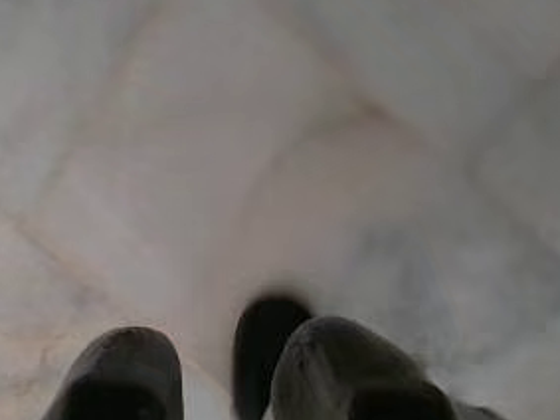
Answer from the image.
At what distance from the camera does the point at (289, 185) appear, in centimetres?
Estimated at 66.4 cm.
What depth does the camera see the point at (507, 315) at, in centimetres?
It's about 67.3 cm away.
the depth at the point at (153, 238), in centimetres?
Close to 65.4 cm.
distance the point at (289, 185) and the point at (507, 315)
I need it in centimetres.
Around 20.5 cm, point to point.
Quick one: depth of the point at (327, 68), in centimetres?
Looks like 67.3 cm.
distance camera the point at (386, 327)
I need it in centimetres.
Looks like 66.3 cm.
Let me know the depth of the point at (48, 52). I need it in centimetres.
Looks like 66.1 cm.
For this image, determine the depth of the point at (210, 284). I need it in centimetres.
Approximately 65.4 cm.
